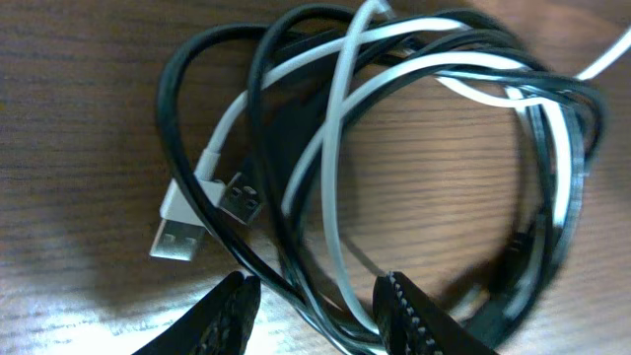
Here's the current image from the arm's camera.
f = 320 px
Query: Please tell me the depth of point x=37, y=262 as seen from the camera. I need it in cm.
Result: About 8.6 centimeters from the camera.
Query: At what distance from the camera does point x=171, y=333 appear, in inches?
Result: About 2.4 inches.
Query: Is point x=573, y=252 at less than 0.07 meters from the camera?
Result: no
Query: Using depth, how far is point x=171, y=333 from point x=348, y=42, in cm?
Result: Straight line: 8.5 centimeters.
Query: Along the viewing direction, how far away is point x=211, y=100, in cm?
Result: Maybe 9.5 centimeters.
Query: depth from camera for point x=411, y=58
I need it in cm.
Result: Estimated at 9.6 centimeters.
